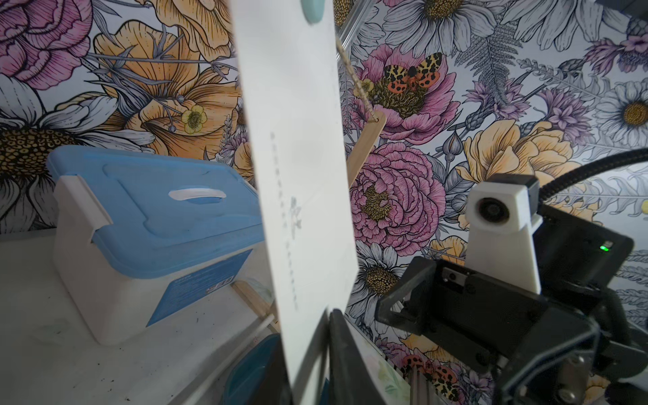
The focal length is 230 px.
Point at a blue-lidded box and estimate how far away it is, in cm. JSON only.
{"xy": [160, 230], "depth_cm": 29.8}
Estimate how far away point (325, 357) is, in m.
0.085
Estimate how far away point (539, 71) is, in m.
0.554
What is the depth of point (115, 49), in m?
0.352
